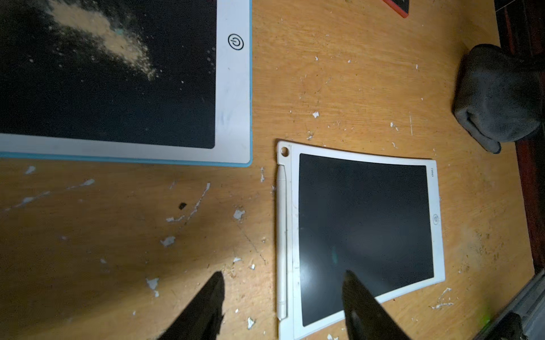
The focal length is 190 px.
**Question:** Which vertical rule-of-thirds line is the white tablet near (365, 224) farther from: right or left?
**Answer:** left

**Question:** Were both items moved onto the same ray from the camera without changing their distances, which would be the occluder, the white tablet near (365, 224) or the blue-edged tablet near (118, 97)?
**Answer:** the blue-edged tablet

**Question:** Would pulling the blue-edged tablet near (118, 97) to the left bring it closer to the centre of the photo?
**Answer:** no

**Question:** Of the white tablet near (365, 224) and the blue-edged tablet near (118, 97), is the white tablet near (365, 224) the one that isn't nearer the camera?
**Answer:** yes

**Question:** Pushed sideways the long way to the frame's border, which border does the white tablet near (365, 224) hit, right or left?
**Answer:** left

